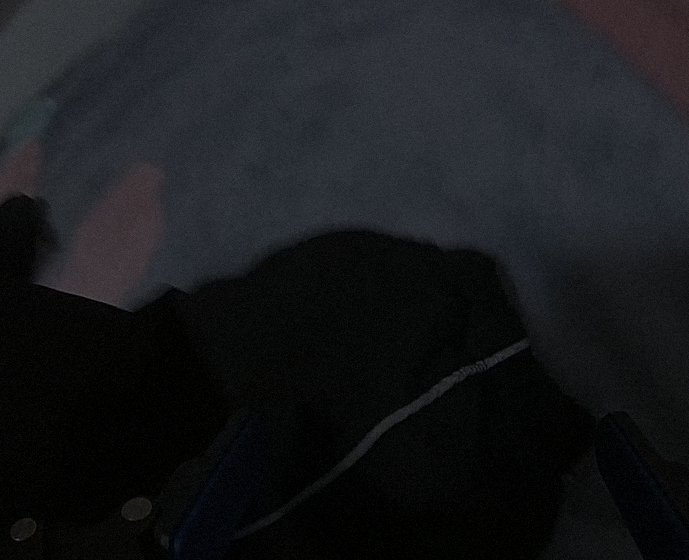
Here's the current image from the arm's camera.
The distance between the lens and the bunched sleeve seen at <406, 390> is 150 mm.
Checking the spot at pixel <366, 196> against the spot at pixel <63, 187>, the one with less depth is the spot at pixel <366, 196>.
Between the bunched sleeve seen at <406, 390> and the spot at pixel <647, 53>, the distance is 164 mm.
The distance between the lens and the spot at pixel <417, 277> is 165 mm.
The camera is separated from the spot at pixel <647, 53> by 137 mm.
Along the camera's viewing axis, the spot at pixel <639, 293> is 126 mm out.
